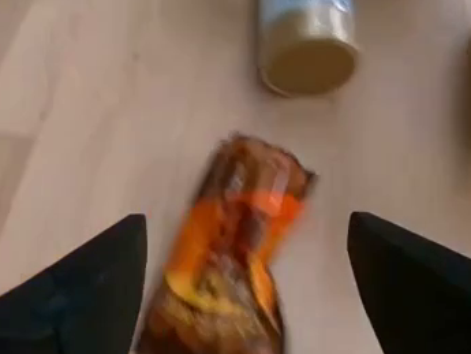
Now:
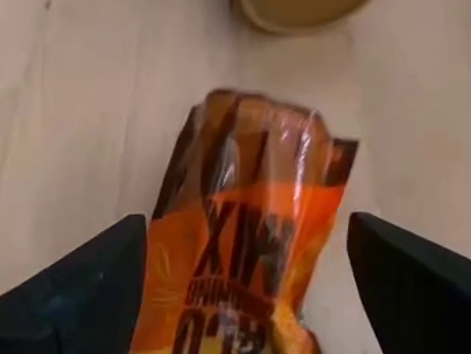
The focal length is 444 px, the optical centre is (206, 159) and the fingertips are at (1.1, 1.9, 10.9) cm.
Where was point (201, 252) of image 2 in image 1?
[215, 226]
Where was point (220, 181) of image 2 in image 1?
[231, 187]
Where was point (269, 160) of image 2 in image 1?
[260, 179]
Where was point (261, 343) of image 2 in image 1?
[243, 280]
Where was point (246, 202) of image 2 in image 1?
[245, 201]
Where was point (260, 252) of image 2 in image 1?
[251, 230]
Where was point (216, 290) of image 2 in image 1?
[222, 248]
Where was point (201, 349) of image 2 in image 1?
[210, 279]
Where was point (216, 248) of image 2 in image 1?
[224, 225]
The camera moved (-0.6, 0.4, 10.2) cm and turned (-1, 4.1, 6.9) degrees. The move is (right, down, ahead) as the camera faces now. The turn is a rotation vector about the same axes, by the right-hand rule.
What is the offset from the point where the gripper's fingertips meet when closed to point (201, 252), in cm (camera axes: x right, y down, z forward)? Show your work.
Same point in image 1: (215, 226)
Lens distortion: small
With the camera's turn undone = (215, 226) rotated by (1, -4.1, -6.9) degrees = (191, 218)
Shift in y = 218 − 252 = -34 px
Pixels from centre = 218 − 159 = 59 px
Depth = (focal length × move down − pixels from centre × move ahead) / shift = (444 × 0.4 − 59 × 10.2) / (-34) = (177.6 − 601.8) / (-34) = -424.2 / (-34) = 12.5 cm
Right of the camera = (x − centre x) × depth / focal length = (201 − 206) × 12.5 / 444 = -0.1 cm
Down from the camera = (y − centre y) × depth / focal length = (252 − 159) × 12.5 / 444 = 2.6 cm
From the fingertips = (right, down, depth) − fingertips = (-0.1, 2.6, 12.5) − (1.1, 1.9, 10.9) = (-1.2, 0.7, 1.6) cm
Would closing now pinch that exact spot? maybe
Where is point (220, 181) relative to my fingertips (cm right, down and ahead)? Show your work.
Same point in image 1: (231, 187)
Lens distortion: small
With the camera's turn undone = (231, 187) rotated by (1, -4.1, -6.9) degrees = (202, 178)
Shift in x = 202 − 220 = -18 px
Pixels from centre = 202 − 206 = -4 px
Depth = (focal length × move right − pixels from centre × move ahead) / shift = (444 × (-0.6) − (-4) × 10.2) / (-18) = (-266.4 − (-40.8)) / (-18) = -225.6 / (-18) = 12.5 cm
Right of the camera = (x − centre x) × depth / focal length = (220 − 206) × 12.5 / 444 = 0.4 cm
Down from the camera = (y − centre y) × depth / focal length = (181 − 159) × 12.5 / 444 = 0.6 cm
From the fingertips = (right, down, depth) − fingertips = (0.4, 0.6, 12.5) − (1.1, 1.9, 10.9) = (-0.7, -1.3, 1.6) cm
Would closing now pinch that exact spot? no
